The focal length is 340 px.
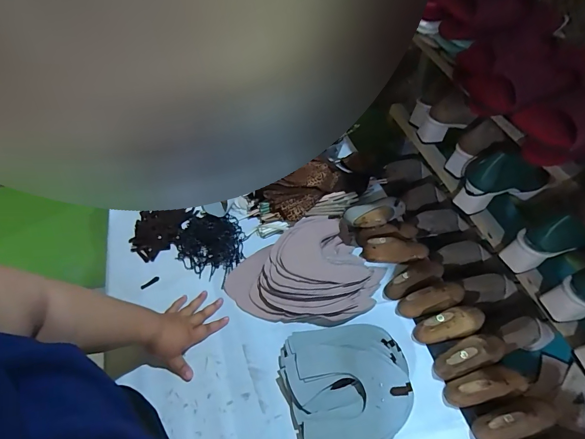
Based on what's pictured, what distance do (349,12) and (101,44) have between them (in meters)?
0.643

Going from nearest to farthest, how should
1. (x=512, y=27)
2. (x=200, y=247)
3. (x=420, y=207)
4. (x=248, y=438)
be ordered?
(x=248, y=438), (x=512, y=27), (x=200, y=247), (x=420, y=207)

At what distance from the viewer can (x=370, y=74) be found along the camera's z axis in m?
0.839

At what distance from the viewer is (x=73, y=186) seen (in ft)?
3.050

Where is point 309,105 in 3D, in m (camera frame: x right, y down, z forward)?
(0.044, -0.304, 0.922)

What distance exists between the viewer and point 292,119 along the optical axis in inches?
37.33

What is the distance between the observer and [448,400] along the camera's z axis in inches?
23.31

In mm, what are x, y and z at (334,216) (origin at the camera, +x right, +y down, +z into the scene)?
(97, -8, 827)

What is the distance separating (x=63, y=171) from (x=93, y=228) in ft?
1.601

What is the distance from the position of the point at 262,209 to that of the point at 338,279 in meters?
0.255

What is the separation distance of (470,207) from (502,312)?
0.301 metres

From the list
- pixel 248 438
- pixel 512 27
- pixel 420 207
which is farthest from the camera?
pixel 420 207

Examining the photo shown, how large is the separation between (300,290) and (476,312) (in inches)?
13.02

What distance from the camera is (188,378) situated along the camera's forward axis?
601 millimetres

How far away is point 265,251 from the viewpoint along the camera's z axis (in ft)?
2.499

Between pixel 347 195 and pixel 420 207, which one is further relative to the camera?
pixel 420 207

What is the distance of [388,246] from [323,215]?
6.49 inches

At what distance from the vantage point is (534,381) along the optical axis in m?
0.751

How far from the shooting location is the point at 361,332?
0.607 meters

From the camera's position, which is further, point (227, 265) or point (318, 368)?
point (227, 265)

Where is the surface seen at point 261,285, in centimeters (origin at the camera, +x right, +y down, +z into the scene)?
(-6.6, 13.4, 70.2)

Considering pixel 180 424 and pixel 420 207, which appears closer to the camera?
pixel 180 424

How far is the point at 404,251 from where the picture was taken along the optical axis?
29.56 inches
